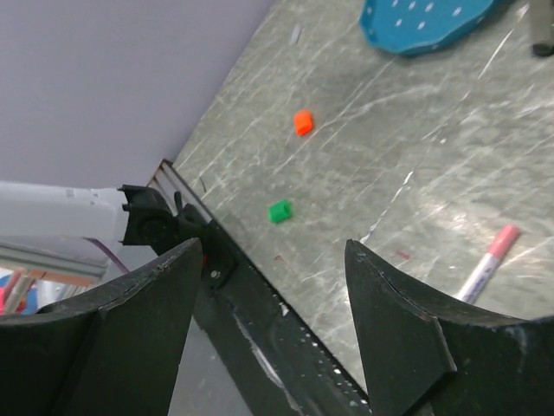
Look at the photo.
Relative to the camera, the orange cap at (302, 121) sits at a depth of 50.3 cm.
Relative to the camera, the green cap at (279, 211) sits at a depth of 47.0 cm.
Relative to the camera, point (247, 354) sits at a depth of 42.9 cm.
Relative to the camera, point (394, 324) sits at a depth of 8.2 cm.
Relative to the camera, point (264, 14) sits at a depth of 74.2 cm.
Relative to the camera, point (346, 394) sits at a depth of 33.5 cm.
